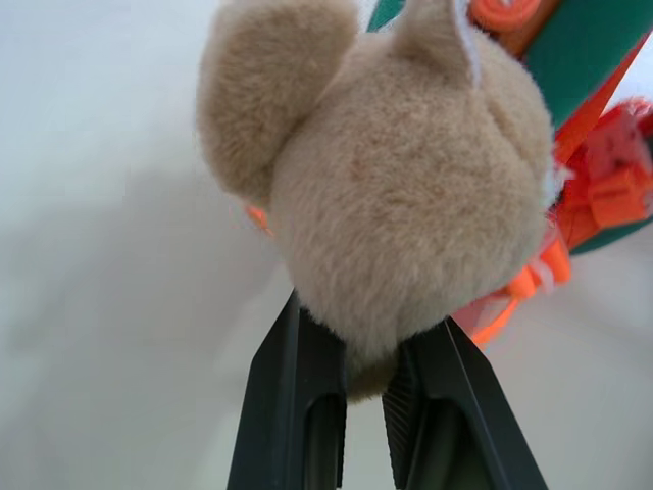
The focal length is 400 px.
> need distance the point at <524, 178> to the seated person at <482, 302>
I can't tell, because I don't see any seated person.
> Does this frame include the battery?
no
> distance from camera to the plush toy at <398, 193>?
6 cm
